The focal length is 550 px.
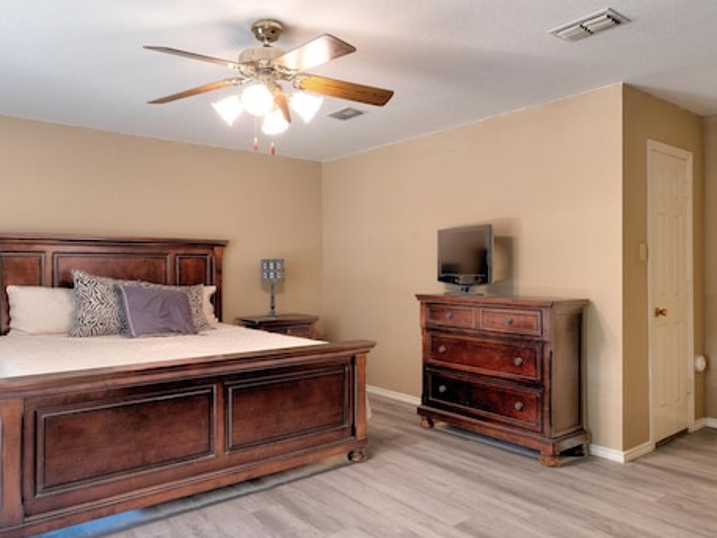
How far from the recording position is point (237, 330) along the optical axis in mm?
4419

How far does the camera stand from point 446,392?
4204 millimetres

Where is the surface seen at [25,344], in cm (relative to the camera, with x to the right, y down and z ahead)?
(-220, 50, 348)

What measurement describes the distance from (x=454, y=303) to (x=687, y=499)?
5.81 ft

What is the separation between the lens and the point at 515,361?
3.74 meters

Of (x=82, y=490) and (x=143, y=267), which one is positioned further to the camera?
(x=143, y=267)

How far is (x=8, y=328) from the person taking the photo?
401 cm

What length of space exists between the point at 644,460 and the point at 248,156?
13.9 ft

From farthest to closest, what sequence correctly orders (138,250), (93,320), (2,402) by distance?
(138,250)
(93,320)
(2,402)

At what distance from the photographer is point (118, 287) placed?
161 inches

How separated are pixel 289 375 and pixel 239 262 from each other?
8.13ft

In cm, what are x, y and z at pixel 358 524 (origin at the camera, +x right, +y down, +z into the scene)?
(-1, 124, 269)

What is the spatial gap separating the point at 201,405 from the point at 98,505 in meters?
0.65

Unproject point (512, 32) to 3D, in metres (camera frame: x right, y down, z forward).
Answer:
(0.77, -1.20, 2.83)

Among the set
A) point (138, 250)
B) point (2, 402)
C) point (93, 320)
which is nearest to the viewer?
point (2, 402)

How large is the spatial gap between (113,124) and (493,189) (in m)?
3.14

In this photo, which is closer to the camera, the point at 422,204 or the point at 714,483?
the point at 714,483

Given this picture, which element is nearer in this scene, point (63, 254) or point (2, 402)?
point (2, 402)

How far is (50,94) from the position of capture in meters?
3.61

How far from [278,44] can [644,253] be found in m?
2.77

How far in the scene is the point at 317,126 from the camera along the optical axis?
463 cm

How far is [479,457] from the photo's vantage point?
3.69 m

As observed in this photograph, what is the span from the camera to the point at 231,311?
211 inches
